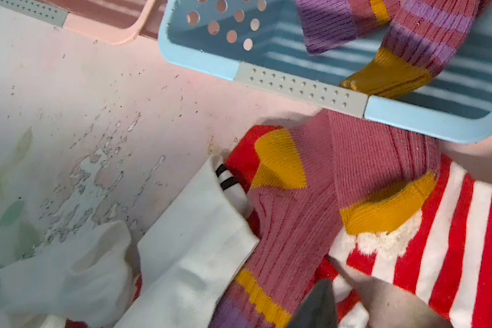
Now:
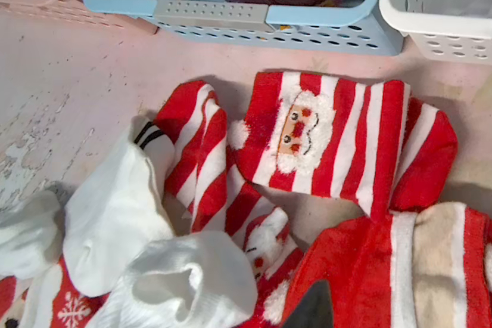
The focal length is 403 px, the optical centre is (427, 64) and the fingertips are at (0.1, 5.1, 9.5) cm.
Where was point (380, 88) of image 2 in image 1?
[488, 193]
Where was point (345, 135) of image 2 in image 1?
[436, 225]
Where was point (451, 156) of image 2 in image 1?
out of view
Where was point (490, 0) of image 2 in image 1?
out of view
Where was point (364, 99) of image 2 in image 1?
[462, 190]
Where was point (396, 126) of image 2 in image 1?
out of view
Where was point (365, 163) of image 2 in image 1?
[462, 277]
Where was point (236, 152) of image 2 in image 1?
[313, 218]
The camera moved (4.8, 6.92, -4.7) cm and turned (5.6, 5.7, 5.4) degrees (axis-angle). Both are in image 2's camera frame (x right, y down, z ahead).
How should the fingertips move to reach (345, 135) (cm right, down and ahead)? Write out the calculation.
Match in image 1: (436, 225)
Lens distortion: small
Corrected for the turn = (436, 225) rotated by (-5.6, -5.7, -5.4) degrees = (413, 273)
Shift in y = 273 - 135 = 138 px
Pixels from centre = 273 - 64 = 209 px
Depth = (focal length * move down - pixels from centre * move ahead) / shift = (403 * 6.92 - 209 * (-4.7)) / 138 = (2788.76 - (-982.3)) / 138 = 3771.06 / 138 = 27.3 cm
Right of the camera ~ -5.6 cm
Down from the camera ~ 4.4 cm
From the fingertips = (right, down, depth) - fingertips = (-5.6, 4.4, 27.3) - (0.1, 5.1, 9.5) = (-5.7, -0.7, 17.8) cm
Between the fingers? no
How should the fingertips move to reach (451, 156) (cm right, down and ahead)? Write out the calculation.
Match in image 1: out of view, so can't triangulate
Estimated depth ~ 25.6 cm
Right of the camera ~ 1.5 cm
Down from the camera ~ 5.4 cm
From the fingertips = (right, down, depth) - fingertips = (1.5, 5.4, 25.6) - (0.1, 5.1, 9.5) = (1.4, 0.3, 16.1) cm
Between the fingers? no
